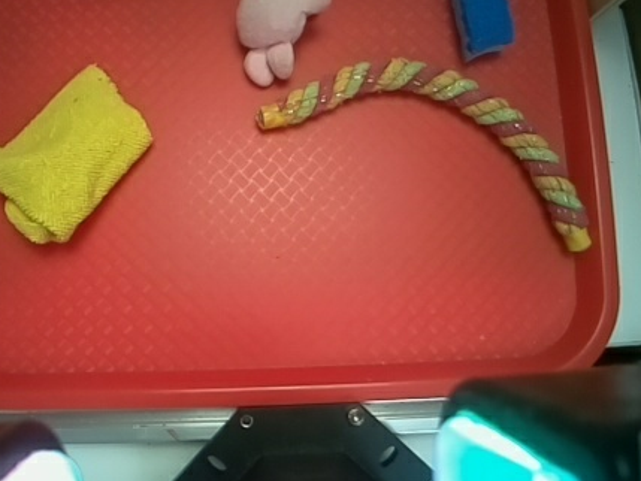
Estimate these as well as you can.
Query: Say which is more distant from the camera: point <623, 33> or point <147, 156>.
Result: Point <623, 33>
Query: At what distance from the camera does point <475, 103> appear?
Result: 30.9 centimetres
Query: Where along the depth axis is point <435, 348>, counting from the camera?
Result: 29.3 centimetres
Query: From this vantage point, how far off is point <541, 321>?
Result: 30.3 centimetres
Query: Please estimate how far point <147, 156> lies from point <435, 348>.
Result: 20.4 centimetres
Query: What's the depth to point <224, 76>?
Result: 29.7 centimetres
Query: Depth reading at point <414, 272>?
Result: 29.7 centimetres
